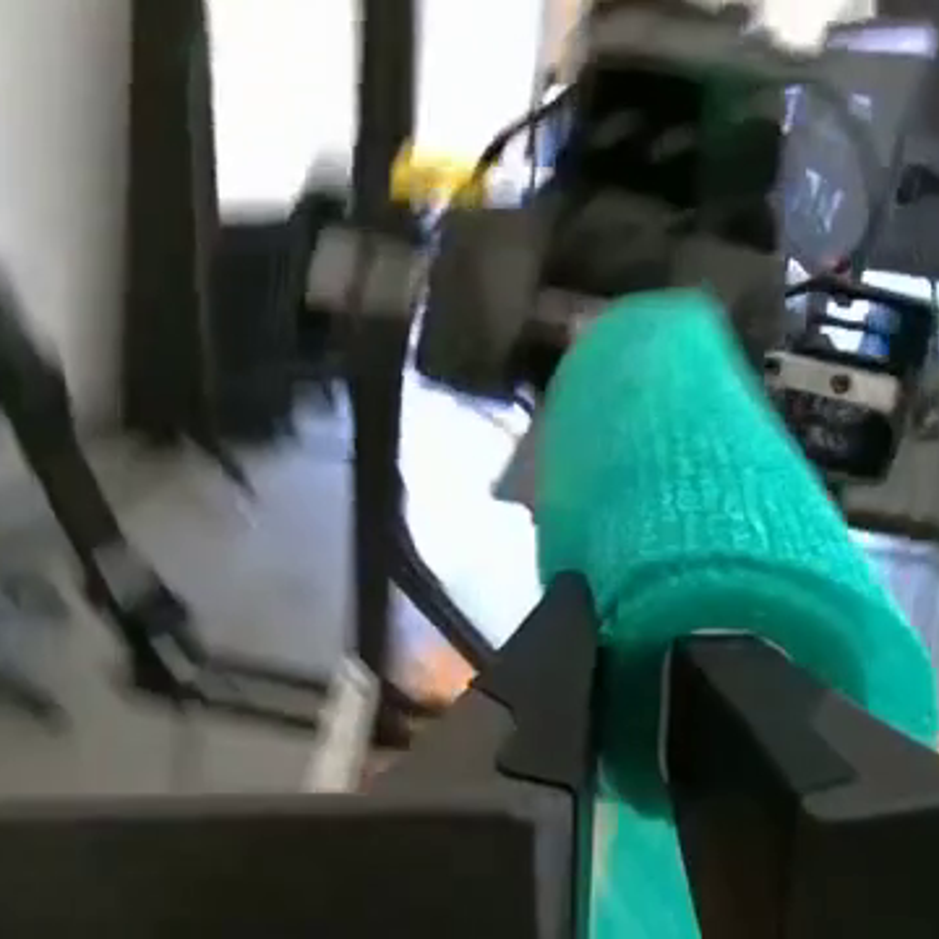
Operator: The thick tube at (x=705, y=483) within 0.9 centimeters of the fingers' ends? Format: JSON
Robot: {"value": false}
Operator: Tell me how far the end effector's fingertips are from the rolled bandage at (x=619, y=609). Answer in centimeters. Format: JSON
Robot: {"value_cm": 1.8}
